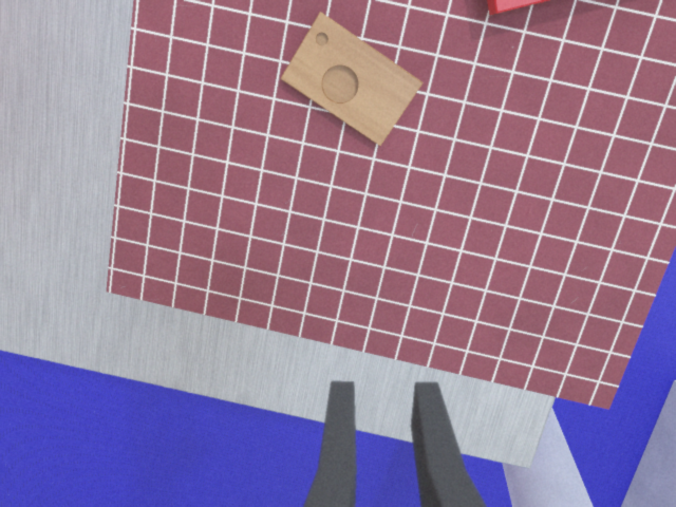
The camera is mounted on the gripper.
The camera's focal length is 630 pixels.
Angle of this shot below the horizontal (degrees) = 71
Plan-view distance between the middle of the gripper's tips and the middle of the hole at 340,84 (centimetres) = 6
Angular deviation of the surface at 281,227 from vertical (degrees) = 90
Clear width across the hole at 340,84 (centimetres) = 2
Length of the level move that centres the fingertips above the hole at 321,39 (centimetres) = 9
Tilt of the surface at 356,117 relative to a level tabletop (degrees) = 0
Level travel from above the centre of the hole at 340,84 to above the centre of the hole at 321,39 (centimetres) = 3
